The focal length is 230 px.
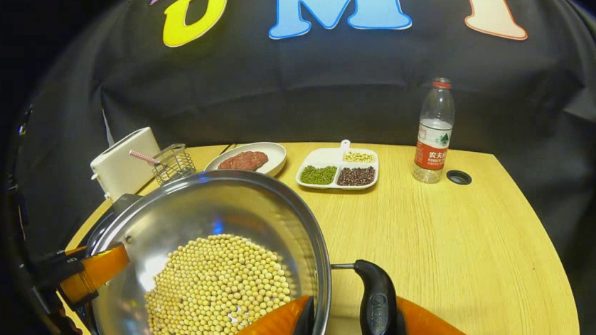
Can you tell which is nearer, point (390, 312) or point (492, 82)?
point (390, 312)

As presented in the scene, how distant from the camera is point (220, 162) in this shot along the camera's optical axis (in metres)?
0.58

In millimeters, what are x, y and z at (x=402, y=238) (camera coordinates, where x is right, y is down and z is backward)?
(143, 109, -278)

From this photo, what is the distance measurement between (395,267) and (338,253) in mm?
79

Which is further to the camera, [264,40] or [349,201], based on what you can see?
[264,40]

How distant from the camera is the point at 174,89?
680mm

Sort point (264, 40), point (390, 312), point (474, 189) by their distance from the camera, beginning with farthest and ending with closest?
point (264, 40)
point (474, 189)
point (390, 312)

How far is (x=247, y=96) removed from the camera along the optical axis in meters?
0.63

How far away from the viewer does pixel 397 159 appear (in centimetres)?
48.7

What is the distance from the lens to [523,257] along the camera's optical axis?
176 millimetres

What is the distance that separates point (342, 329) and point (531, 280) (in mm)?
262

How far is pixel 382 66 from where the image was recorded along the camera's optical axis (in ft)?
1.53

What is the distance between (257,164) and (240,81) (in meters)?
0.29

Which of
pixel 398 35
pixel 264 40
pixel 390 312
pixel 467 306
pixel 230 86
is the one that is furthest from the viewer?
pixel 230 86

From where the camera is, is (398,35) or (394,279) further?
(398,35)

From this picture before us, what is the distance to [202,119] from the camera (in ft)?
2.37

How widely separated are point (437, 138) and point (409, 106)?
0.631 feet

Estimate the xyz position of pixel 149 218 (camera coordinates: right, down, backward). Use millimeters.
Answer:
(-192, 60, -239)

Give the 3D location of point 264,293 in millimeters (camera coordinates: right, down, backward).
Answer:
(-36, 124, -174)

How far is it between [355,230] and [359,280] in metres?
0.10

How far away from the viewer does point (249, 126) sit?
68.3 cm

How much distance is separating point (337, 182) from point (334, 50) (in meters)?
0.37

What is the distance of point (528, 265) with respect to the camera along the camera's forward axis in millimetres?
160
